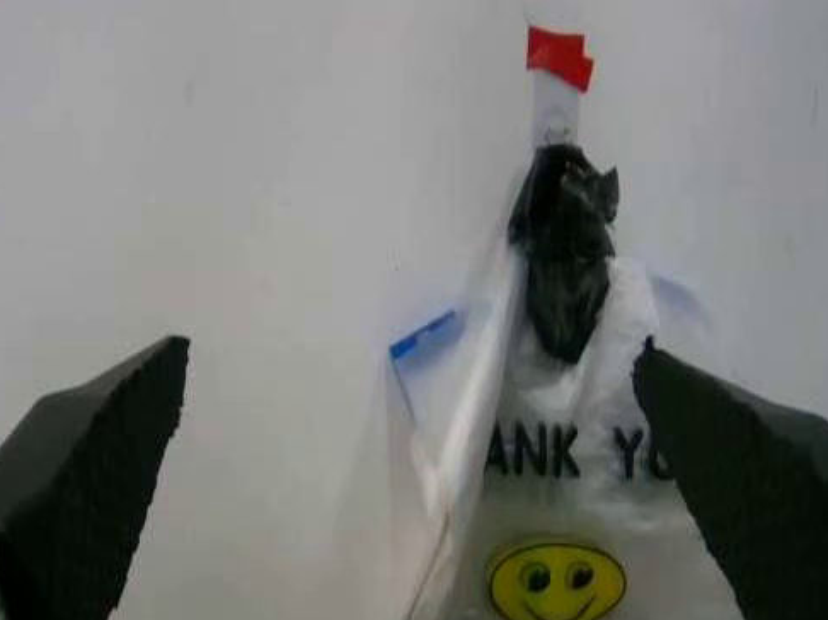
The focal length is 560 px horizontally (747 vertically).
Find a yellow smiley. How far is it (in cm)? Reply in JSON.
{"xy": [551, 590], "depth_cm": 43.8}
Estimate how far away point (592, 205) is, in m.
0.48
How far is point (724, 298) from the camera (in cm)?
58.6
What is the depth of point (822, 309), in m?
0.61
